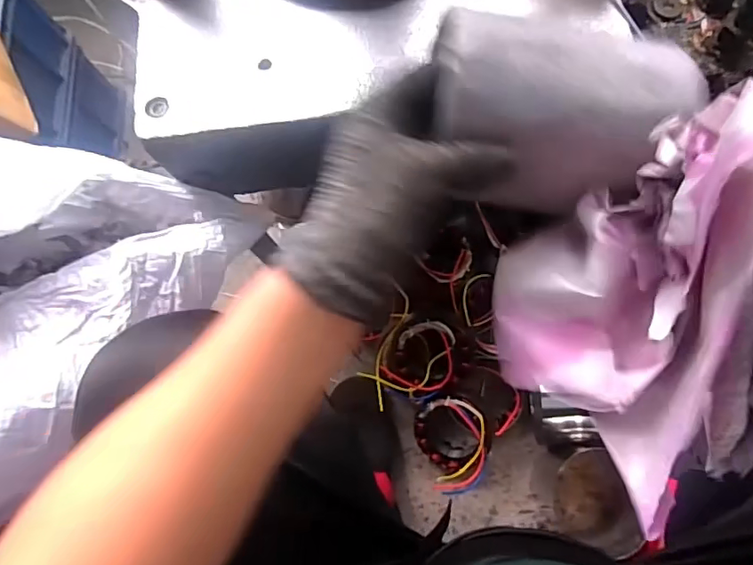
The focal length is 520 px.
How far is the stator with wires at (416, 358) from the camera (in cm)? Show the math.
Edge pixels: (415, 315), (415, 402)
True size ≈ 12.1 cm
Apparent size = 402 - 315 = 87 px
Depth = focal length * true size / apparent size = 520 * 12.1 / 87 = 72.3 cm
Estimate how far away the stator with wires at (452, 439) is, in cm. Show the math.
Edge pixels: (449, 396), (449, 494)
True size ≈ 14.2 cm
Apparent size = 494 - 396 = 98 px
Depth = focal length * true size / apparent size = 520 * 14.2 / 98 = 75.3 cm
